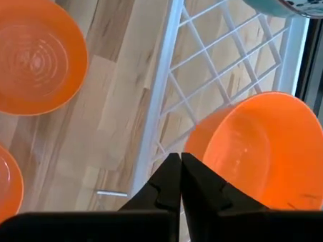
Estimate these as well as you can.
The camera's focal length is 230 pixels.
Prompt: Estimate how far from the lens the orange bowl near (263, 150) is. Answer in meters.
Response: 0.192 meters or so.

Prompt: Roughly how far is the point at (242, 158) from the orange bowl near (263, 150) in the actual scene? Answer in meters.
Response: Close to 0.020 meters.

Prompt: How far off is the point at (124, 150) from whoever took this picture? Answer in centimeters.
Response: The depth is 31.8 centimeters.

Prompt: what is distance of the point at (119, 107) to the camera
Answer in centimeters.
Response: Roughly 31.1 centimeters.

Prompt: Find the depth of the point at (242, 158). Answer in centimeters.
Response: Maybe 18.7 centimeters.

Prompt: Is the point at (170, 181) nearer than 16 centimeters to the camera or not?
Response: yep

